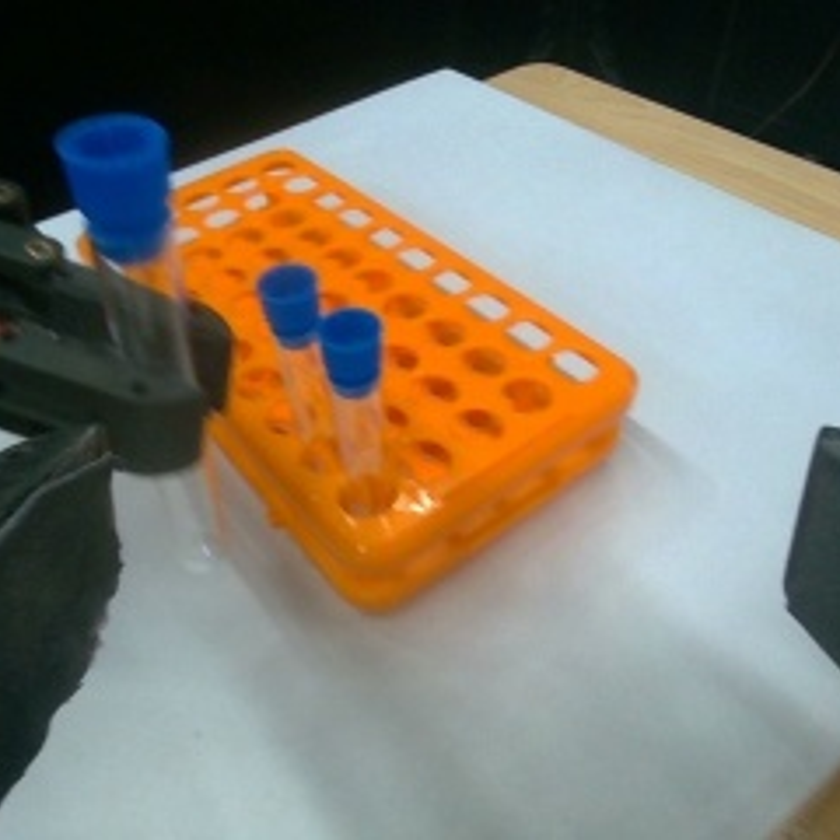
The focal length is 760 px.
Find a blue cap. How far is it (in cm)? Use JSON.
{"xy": [110, 145], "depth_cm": 11.7}
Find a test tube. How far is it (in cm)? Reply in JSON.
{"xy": [288, 285], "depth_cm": 19.8}
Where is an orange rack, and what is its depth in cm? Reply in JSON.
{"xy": [505, 393], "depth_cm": 26.6}
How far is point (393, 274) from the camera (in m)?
0.316
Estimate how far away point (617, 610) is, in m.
0.254
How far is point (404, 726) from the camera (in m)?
0.234
